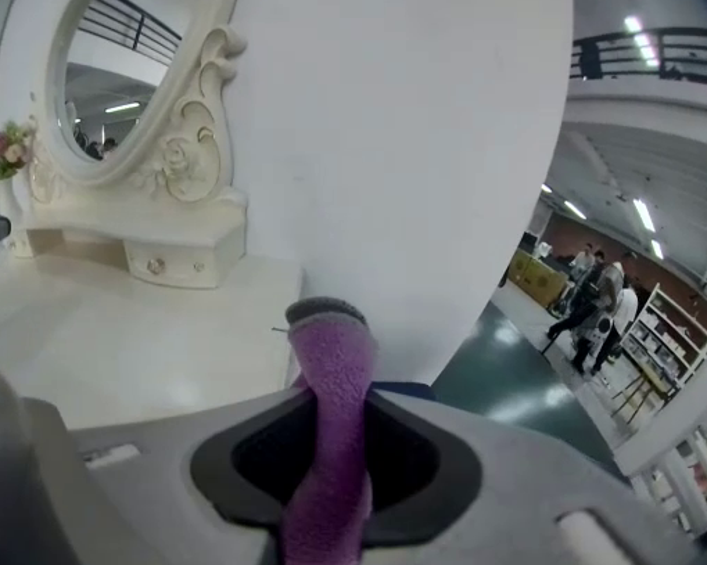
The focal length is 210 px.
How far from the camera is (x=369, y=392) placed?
96 mm

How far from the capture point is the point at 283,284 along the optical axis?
0.354 meters

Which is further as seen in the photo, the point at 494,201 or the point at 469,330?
the point at 469,330

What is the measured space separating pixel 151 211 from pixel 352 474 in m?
0.510

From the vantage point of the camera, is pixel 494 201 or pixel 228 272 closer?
pixel 228 272

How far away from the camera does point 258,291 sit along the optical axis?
0.317 metres

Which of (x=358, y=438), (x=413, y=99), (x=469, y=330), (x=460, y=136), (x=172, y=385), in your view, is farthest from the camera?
(x=469, y=330)

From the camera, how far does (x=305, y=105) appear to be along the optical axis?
27.8 centimetres

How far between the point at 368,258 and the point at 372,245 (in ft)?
0.096

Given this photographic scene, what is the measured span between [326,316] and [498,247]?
543mm

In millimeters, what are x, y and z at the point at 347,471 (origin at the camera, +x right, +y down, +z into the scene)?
(-2, 89, 78)

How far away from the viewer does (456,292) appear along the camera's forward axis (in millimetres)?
525

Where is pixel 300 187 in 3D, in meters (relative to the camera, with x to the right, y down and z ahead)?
(-0.096, -0.175, 0.356)

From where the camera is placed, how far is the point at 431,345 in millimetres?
600

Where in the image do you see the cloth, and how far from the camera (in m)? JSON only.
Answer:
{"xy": [337, 402], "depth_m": 0.089}

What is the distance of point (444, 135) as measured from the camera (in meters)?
0.329

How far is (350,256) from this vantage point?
43.5 cm

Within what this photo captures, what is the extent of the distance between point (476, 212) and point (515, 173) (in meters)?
0.139
